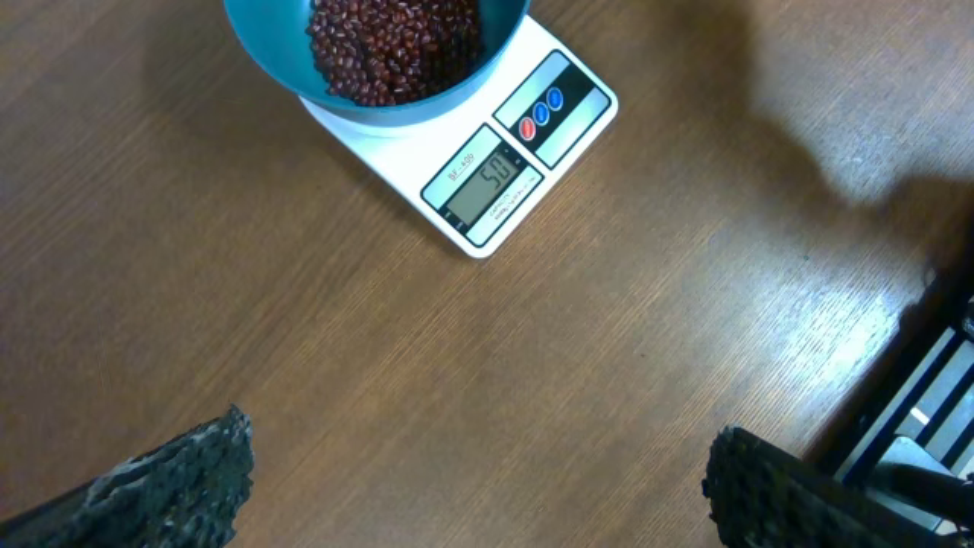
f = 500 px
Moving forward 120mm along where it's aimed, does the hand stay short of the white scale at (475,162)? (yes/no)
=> yes
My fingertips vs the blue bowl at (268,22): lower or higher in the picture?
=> lower
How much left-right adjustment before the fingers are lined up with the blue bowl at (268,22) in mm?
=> 128mm left
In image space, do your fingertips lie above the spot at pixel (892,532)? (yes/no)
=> yes
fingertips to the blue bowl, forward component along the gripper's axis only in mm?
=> ~251mm
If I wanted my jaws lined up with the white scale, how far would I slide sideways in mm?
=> 8mm left
